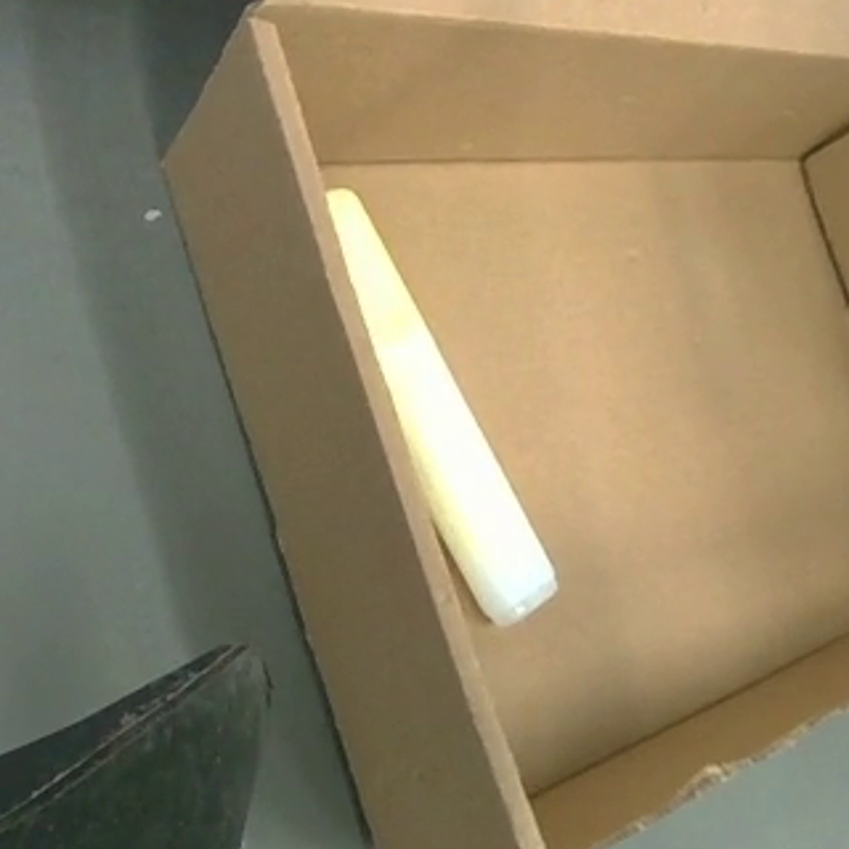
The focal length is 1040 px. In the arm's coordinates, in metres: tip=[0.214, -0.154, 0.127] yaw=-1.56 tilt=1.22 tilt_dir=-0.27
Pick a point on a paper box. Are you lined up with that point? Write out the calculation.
Paper box: pixel (640, 133)
Where the gripper would land, going straight down: (263, 722)
Gap right in the picture: about 0.097 m
Gap up in the picture: about 0.182 m
Picture right, in the arm's axes = (cos(yaw), sin(yaw)) = (cos(-1.56), sin(-1.56)) = (0.011, -1.000)
Picture up, in the arm's axes = (-sin(yaw), cos(yaw)) = (1.000, 0.011)
Move = gap right * picture right + gap up * picture up = 0.097 * (0.011, -1.000) + 0.182 * (1.000, 0.011) = (0.183, -0.095) m
Goal = tip + move = (0.214, -0.154) + (0.183, -0.095) = (0.397, -0.249) m
Length of the move = sqrt(0.183^2 + (-0.095)^2) = 0.206 m
Lined up (within 0.02 m)? 0.206 >= 0.02, so no
